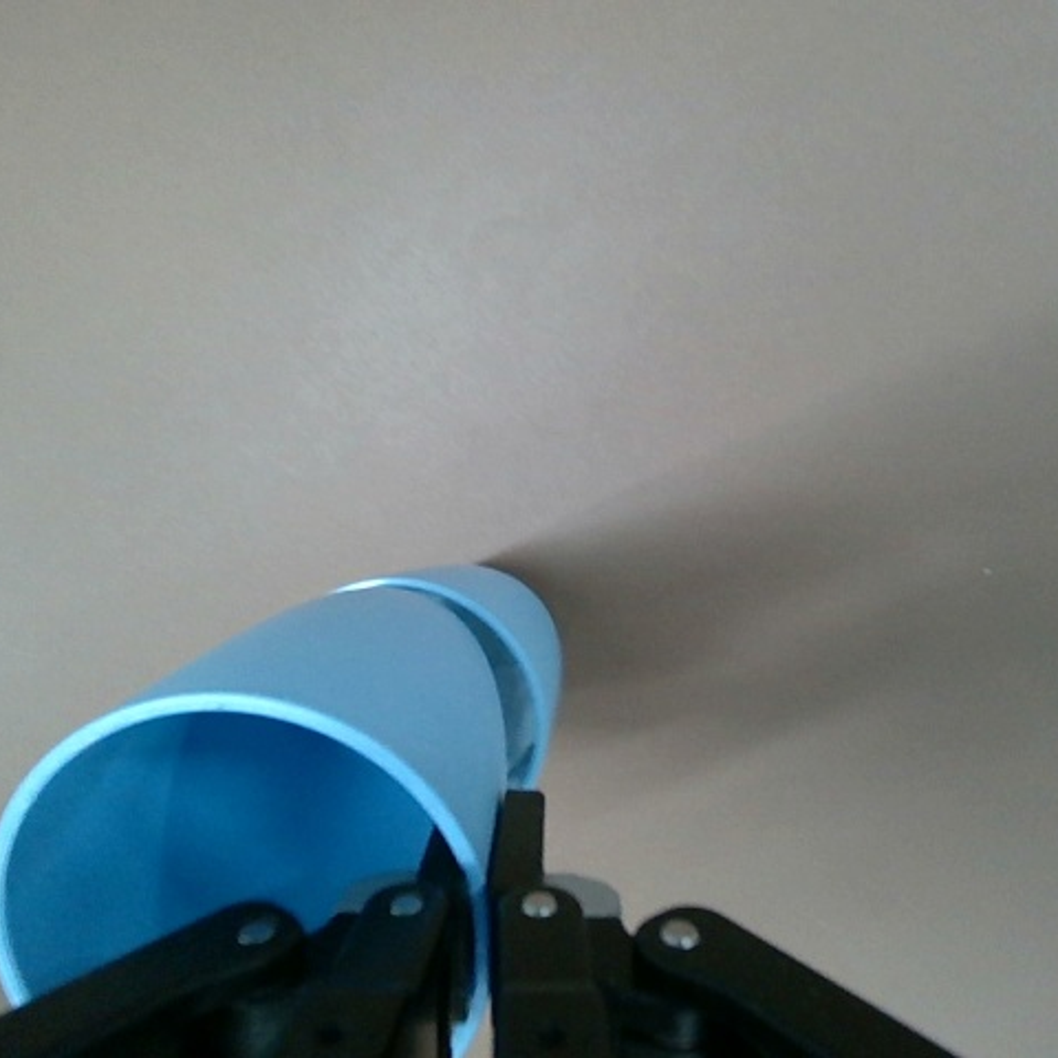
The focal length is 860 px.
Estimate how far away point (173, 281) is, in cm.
32.3
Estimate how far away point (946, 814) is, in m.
0.32
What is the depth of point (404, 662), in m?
0.16
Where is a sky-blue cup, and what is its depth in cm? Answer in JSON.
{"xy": [292, 770], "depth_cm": 20.9}
